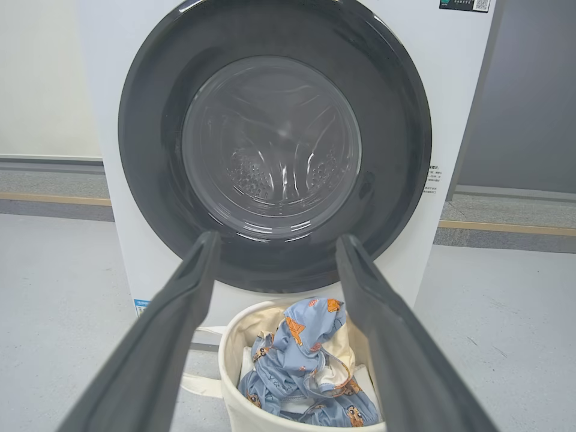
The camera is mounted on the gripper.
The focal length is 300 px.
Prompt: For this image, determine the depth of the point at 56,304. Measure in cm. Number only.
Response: 86.2

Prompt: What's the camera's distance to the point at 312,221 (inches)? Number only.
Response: 21.2

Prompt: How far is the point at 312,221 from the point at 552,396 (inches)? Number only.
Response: 27.3

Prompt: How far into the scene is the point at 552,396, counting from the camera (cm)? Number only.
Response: 64.4

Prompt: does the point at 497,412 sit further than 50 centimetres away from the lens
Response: Yes

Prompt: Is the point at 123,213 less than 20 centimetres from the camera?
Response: No

